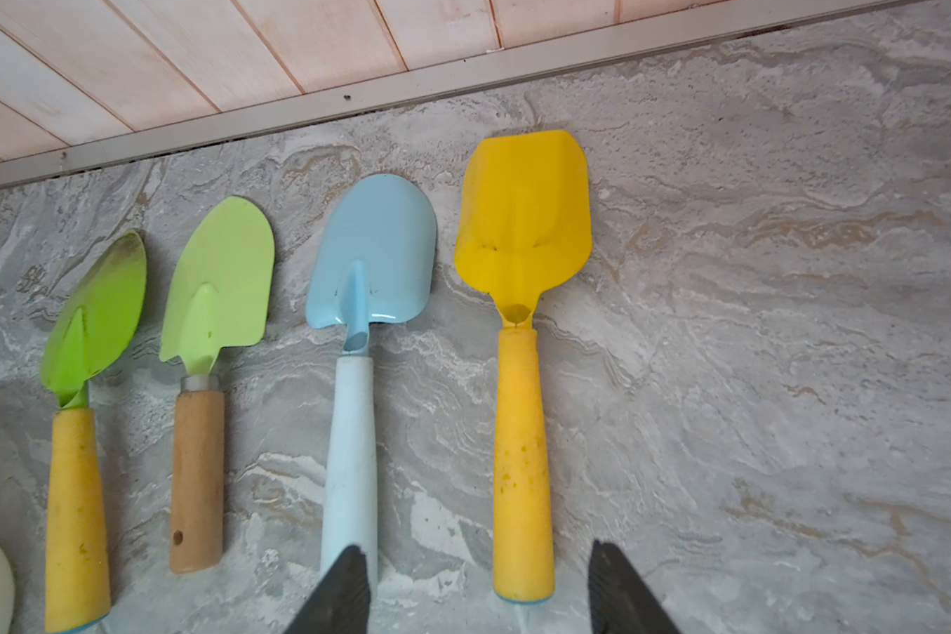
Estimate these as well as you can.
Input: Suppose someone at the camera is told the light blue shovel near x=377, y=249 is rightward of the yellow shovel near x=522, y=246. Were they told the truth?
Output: no
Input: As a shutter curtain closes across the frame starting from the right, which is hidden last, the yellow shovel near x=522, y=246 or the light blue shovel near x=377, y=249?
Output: the light blue shovel
